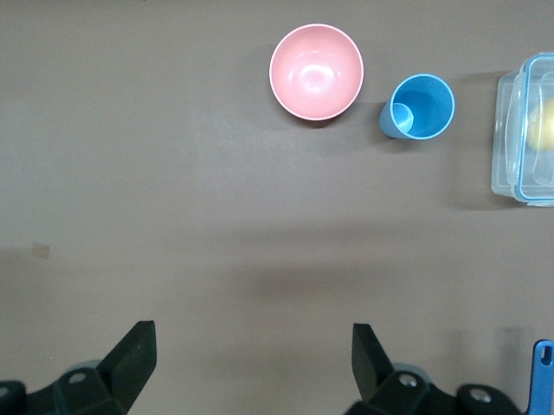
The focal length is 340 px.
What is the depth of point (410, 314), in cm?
56.8
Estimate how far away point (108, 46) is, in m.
0.537
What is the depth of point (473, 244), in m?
0.554
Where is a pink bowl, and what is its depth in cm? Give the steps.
Pixel: (316, 67)
Edges: (316, 24), (316, 119)
Span in pixels = 119 - 24 = 95 px
Physical span ≈ 13.3 cm
Depth = focal length × physical span / span in pixels = 340 × 13.3 / 95 = 47.6 cm
